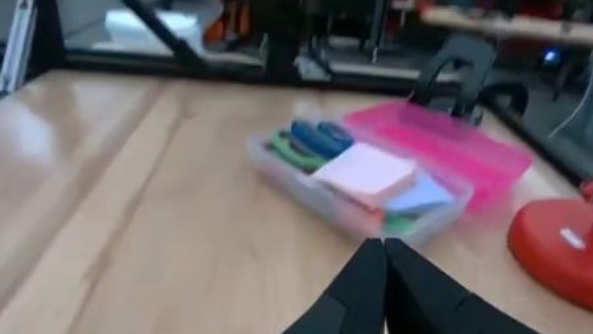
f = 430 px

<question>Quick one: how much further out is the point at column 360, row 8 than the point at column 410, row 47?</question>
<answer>Roughly 66.8 cm.</answer>
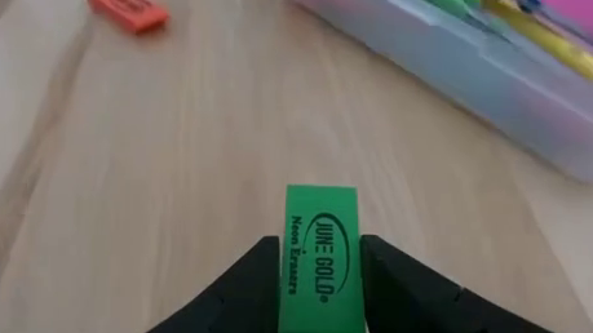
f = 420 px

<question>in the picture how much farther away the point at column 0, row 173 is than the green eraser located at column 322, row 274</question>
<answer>Roughly 4.6 cm.</answer>
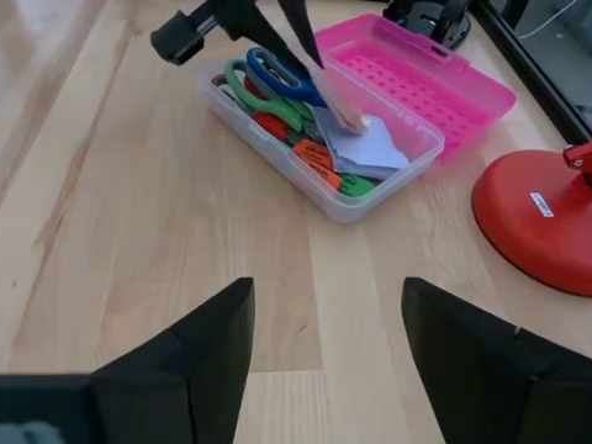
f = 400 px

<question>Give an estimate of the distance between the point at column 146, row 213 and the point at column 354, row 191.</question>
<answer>Roughly 16.2 cm.</answer>
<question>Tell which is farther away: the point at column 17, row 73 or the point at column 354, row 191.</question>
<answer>The point at column 17, row 73.</answer>
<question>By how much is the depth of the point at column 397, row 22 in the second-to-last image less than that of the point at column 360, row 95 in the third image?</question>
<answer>19.3 cm.</answer>
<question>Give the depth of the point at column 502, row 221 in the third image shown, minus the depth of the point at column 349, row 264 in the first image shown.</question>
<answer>23.6 cm.</answer>
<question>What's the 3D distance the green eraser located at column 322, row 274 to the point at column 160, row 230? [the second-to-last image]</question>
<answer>Roughly 6.6 cm.</answer>
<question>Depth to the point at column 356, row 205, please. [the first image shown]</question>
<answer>Roughly 36.2 cm.</answer>
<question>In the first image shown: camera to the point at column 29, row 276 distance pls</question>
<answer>Roughly 31.1 cm.</answer>
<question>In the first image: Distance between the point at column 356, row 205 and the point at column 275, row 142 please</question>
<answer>Roughly 12.8 cm.</answer>
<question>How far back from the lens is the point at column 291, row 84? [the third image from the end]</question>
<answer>Roughly 72.9 cm.</answer>
